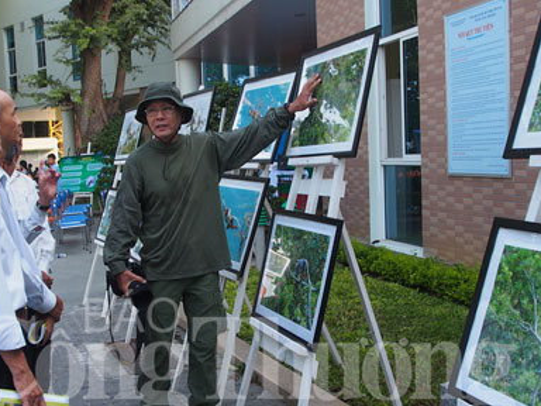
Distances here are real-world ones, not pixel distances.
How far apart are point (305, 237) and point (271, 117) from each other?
74 cm

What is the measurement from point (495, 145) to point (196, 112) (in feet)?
9.63

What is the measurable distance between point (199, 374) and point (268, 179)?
1.31 metres

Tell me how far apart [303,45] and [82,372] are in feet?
51.6

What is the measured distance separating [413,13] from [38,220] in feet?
19.2

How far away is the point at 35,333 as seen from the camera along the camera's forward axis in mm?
2851

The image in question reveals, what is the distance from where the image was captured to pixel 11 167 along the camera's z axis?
3.99 meters

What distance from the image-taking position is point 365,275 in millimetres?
8168

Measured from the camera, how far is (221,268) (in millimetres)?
4044

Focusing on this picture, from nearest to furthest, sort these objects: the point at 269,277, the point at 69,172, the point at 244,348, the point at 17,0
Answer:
the point at 269,277, the point at 244,348, the point at 69,172, the point at 17,0

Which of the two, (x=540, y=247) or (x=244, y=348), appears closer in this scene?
(x=540, y=247)

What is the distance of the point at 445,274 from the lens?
689cm

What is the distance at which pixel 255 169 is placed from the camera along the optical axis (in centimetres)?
542

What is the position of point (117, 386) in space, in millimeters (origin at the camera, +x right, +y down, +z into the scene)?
(-1196, 1438, 5148)

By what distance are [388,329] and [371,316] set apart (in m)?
2.05

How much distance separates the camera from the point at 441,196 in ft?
25.0

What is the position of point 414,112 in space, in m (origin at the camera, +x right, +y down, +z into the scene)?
(1.77, -1.12, 8.37)

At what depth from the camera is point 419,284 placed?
723 cm

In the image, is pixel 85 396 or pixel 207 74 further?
pixel 207 74

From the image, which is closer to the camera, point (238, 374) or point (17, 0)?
point (238, 374)

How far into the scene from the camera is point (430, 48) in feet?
25.3

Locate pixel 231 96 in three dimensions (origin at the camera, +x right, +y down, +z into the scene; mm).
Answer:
(-703, -1903, 12028)

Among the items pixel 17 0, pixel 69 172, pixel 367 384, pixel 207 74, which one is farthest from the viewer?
pixel 17 0
